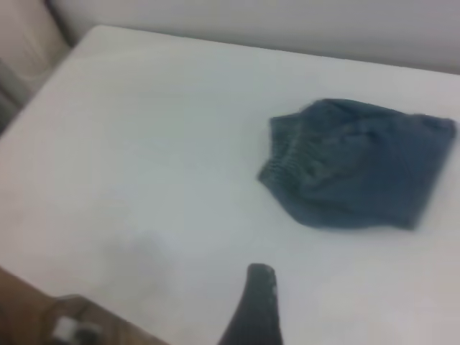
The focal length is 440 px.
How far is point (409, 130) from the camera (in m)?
0.635
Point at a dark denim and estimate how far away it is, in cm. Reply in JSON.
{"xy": [352, 163], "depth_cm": 65.3}
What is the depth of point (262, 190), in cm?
71.5
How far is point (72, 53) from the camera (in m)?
1.106
